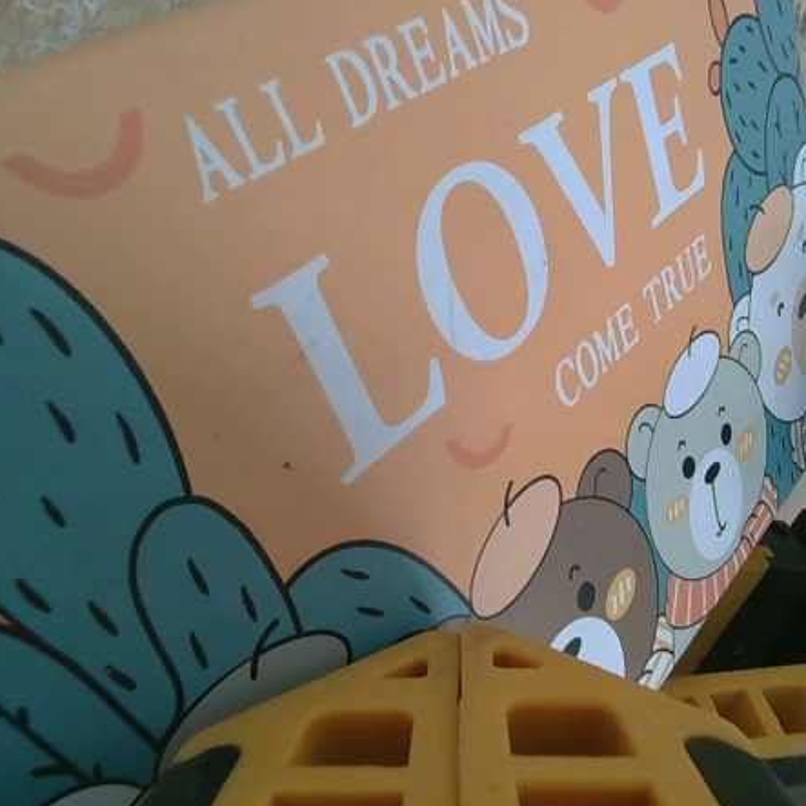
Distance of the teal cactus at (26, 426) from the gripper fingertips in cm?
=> Approx. 6.0 centimetres.
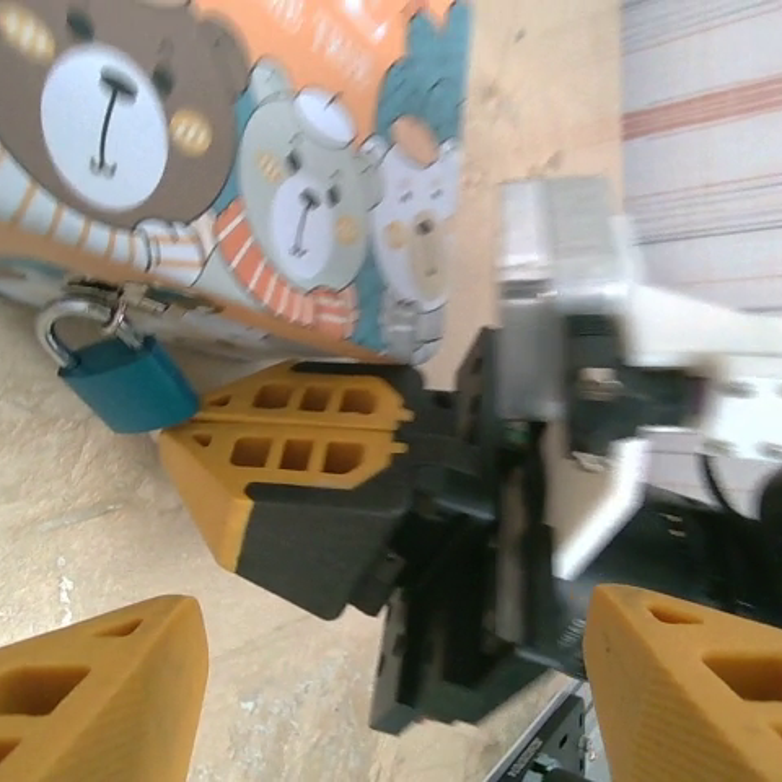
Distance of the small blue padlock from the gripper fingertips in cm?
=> Approx. 9.1 centimetres.
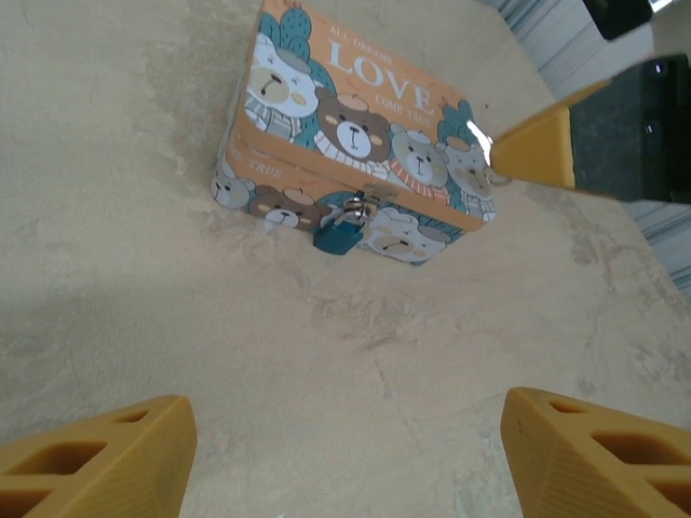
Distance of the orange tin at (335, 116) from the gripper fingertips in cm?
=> Approx. 18.9 centimetres.
